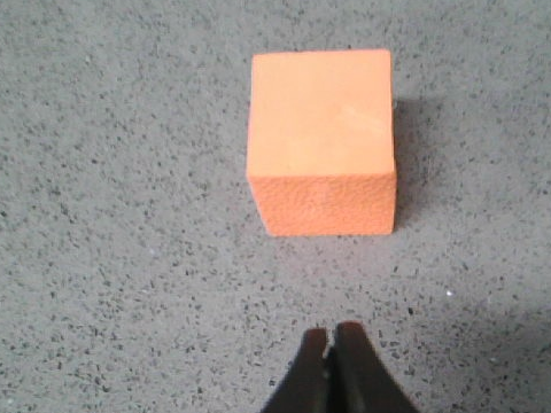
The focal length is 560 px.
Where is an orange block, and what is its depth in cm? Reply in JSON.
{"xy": [320, 171], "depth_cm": 21.9}
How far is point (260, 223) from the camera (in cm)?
27.9
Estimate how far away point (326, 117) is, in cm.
23.0
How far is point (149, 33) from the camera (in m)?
0.338
